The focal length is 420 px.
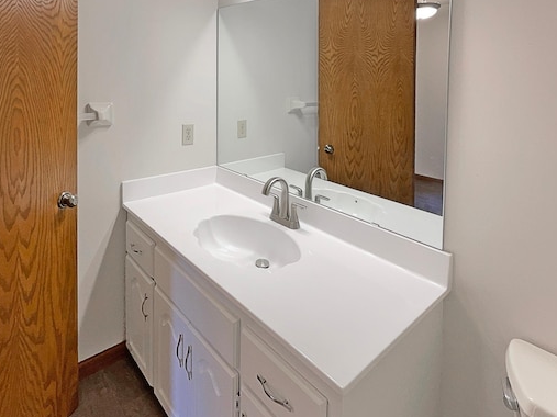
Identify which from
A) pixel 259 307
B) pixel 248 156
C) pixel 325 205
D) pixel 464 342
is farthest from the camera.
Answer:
pixel 248 156

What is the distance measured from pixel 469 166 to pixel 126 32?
1449 millimetres

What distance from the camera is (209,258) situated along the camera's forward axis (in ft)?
4.34

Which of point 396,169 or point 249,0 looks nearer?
point 396,169

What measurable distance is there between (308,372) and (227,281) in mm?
365

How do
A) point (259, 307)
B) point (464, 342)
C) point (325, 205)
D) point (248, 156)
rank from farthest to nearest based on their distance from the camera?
point (248, 156), point (325, 205), point (464, 342), point (259, 307)

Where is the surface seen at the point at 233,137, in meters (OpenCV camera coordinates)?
(-0.23, -0.36, 2.10)

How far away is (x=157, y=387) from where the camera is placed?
1.66 meters

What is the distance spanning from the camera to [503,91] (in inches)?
42.4

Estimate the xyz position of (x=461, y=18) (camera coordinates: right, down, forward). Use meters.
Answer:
(0.49, -0.51, 1.13)

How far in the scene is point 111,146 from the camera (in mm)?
1786

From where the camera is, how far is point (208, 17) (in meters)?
2.01

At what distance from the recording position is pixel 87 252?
5.94 feet

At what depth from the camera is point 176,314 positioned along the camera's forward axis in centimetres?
146

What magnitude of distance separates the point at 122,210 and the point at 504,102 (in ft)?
5.07

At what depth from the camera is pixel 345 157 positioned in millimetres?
1592

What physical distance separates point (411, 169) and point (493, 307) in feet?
1.49

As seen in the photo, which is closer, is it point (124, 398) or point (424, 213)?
point (424, 213)

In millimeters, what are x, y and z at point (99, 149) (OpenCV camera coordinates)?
(-772, -253, 1753)

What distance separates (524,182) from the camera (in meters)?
1.07

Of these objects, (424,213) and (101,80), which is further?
(101,80)

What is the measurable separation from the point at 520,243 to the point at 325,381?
627mm

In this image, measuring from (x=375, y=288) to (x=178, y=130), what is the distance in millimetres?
1254
